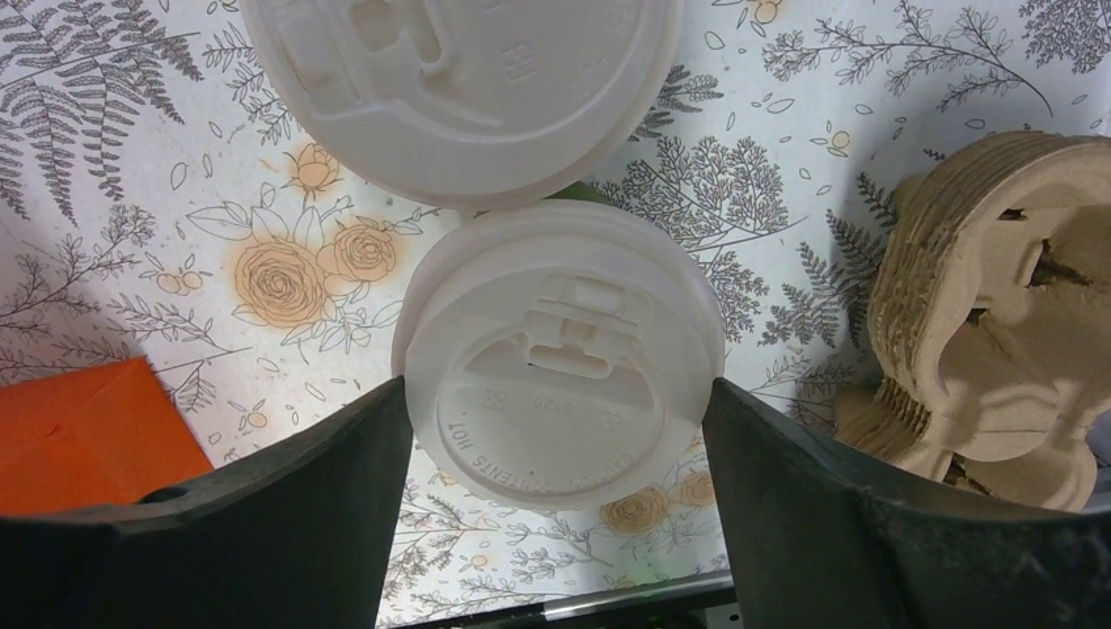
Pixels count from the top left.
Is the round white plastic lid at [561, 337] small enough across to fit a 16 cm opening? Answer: Yes
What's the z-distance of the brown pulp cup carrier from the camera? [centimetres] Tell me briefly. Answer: Measured from the camera, the brown pulp cup carrier is 24.5 cm away.
